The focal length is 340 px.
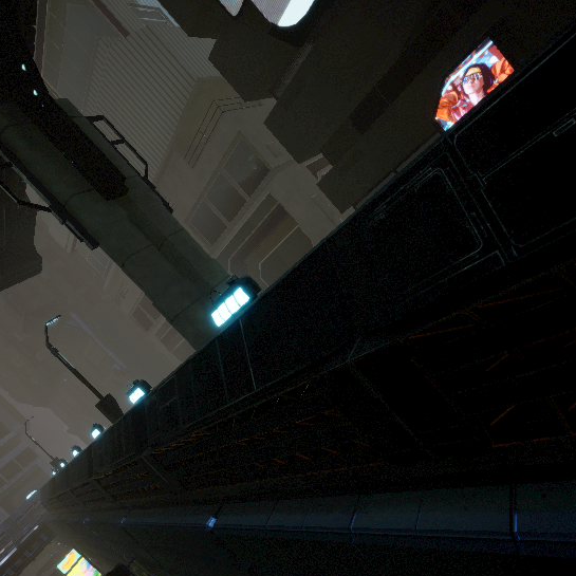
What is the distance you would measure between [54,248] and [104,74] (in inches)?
1055

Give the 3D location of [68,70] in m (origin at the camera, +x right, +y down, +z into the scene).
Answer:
(-14.64, -14.42, 23.15)

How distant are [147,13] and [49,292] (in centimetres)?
3097

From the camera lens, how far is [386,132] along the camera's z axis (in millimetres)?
11146

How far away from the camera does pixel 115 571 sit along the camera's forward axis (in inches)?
408

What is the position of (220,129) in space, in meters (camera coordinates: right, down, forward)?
(-3.74, -8.68, 19.03)

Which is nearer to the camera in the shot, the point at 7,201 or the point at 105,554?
the point at 7,201

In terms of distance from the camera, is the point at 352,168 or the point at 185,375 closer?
the point at 185,375

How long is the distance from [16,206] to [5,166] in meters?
8.17

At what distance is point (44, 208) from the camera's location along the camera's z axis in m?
7.63

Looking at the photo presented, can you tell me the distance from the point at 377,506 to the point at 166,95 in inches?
886

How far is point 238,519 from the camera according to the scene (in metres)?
4.72

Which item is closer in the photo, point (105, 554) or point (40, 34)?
point (105, 554)

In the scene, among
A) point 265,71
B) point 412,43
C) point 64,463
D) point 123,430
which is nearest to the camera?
point 123,430

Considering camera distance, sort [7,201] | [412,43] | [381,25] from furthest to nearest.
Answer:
[7,201] → [412,43] → [381,25]

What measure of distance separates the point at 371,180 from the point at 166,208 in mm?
6985

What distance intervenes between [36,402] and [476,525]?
243ft

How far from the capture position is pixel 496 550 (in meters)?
2.17

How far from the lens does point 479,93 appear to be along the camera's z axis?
31.5 feet

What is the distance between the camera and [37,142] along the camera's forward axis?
7.94 metres

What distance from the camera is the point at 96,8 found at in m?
21.9

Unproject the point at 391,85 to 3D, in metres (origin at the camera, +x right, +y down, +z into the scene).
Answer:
(3.45, -6.75, 11.64)

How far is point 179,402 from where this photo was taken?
17.6ft
